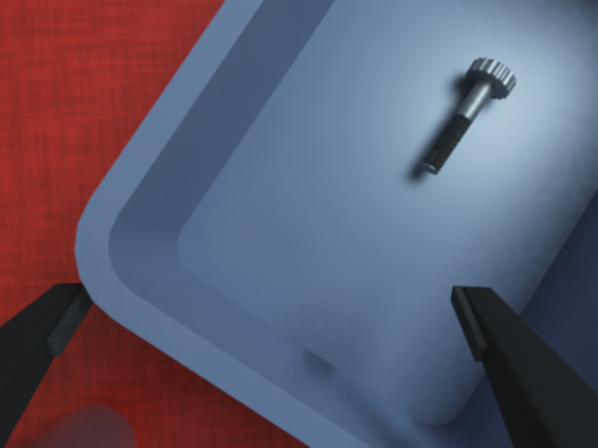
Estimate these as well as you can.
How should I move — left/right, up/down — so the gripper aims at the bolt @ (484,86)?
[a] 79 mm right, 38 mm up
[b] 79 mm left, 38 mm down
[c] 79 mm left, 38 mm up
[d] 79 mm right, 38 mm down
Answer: a
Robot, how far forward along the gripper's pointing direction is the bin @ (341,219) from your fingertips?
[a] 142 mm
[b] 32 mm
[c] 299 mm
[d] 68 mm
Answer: d
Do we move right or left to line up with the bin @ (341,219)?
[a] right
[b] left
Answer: a
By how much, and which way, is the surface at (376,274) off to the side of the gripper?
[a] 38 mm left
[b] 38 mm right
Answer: b
